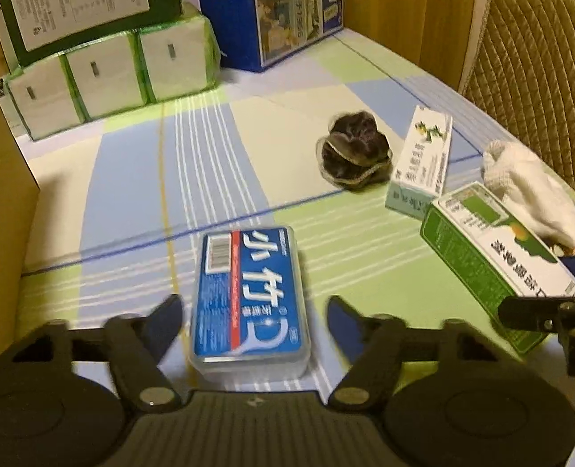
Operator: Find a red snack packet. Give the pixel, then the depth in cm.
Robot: The camera can't see the red snack packet from here.
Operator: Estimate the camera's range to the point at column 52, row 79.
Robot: 27.4 cm.
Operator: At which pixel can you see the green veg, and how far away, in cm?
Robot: I can't answer that: there isn't a green veg in the photo.
